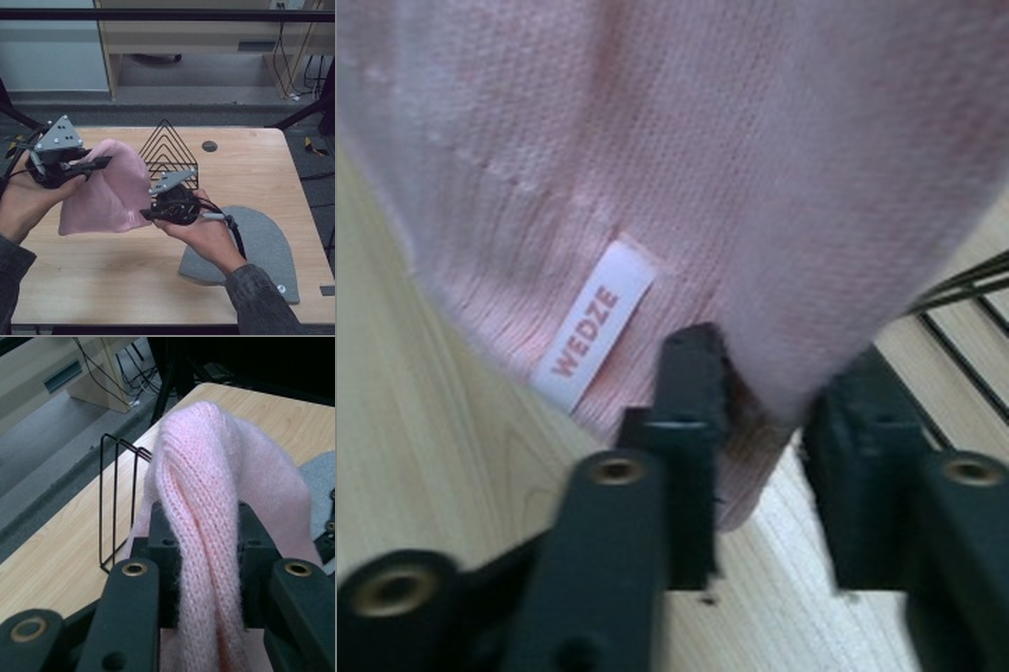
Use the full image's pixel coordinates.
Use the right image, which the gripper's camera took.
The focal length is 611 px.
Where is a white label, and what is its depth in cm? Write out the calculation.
Location: (595, 328)
Endpoints: (569, 308), (617, 338)
Apparent size = sqrt((617 - 569)^2 + (338 - 308)^2) = 57 px
Real size ≈ 1.2 cm
Distance = focal length * real size / apparent size = 611 * 1.2 / 57 = 12.9 cm
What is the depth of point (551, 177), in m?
0.13
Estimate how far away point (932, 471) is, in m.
0.07
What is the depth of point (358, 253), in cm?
31.6
